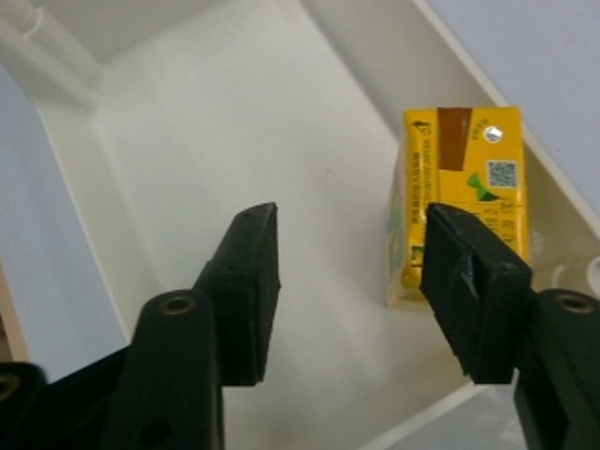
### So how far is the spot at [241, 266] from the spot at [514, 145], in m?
0.105 m

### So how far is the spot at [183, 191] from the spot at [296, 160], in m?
0.074 m

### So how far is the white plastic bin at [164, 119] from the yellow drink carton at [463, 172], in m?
0.215 m

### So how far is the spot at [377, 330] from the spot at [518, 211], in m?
0.119 m

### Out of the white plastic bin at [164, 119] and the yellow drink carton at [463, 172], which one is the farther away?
the white plastic bin

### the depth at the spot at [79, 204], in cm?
24.5 cm

